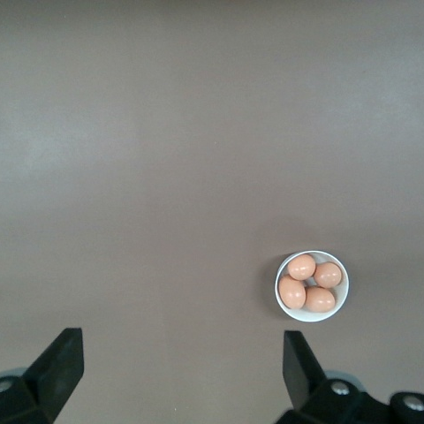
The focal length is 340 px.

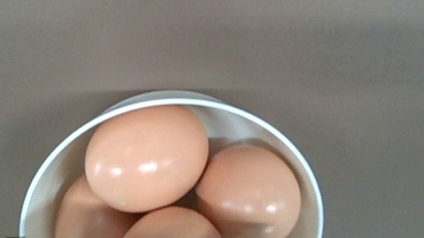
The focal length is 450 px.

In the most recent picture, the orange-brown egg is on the left.
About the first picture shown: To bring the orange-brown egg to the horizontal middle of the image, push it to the left.
